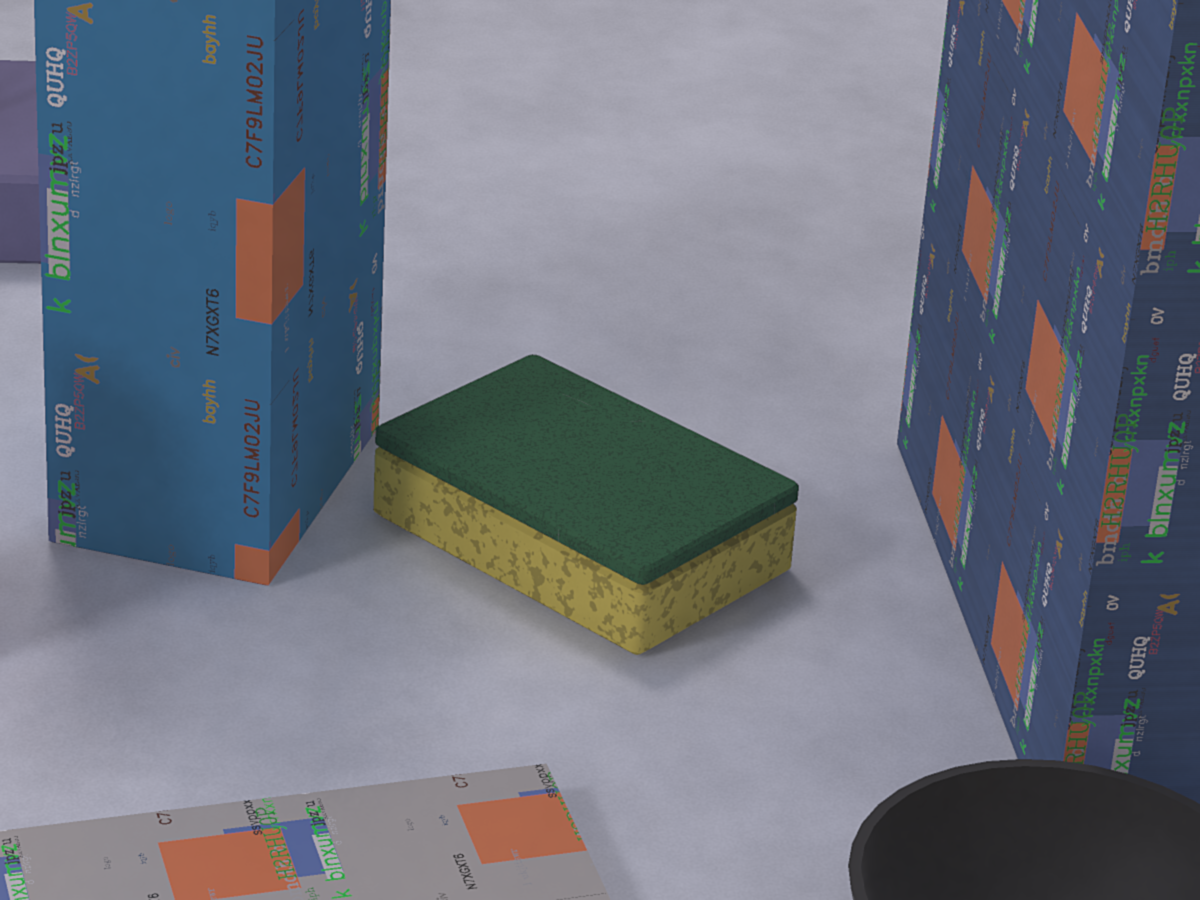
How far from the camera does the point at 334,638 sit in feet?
3.045

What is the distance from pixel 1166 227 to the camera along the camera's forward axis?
2.555 feet

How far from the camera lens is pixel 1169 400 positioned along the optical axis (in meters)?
0.802

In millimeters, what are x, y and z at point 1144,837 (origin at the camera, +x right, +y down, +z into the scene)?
(131, 93, 834)

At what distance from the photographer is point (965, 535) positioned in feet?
3.117

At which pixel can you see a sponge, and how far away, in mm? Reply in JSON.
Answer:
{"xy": [585, 501], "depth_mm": 941}

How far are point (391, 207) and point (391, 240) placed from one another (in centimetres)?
2.4

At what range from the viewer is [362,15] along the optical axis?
93.5 centimetres

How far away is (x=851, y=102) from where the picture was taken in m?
1.250

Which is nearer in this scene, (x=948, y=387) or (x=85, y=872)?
(x=85, y=872)

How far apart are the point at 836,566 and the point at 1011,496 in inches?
3.46

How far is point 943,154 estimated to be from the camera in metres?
0.971

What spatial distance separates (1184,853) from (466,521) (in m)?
0.231

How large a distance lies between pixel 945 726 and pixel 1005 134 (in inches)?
6.13

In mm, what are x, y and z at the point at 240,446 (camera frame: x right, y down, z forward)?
(-96, -1, 928)

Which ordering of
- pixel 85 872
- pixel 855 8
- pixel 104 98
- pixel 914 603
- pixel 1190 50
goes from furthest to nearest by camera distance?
pixel 855 8 → pixel 914 603 → pixel 104 98 → pixel 85 872 → pixel 1190 50

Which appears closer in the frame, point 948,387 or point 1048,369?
point 1048,369

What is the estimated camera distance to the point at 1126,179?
79.1cm
